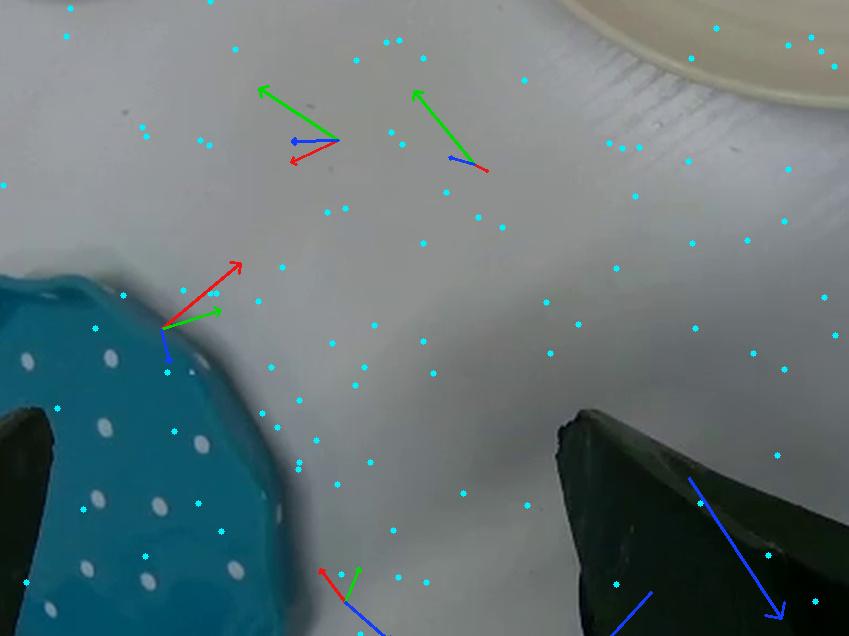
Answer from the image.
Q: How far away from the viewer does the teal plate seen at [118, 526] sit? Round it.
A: 0.33 metres.
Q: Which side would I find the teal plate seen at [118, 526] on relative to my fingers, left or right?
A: Left.
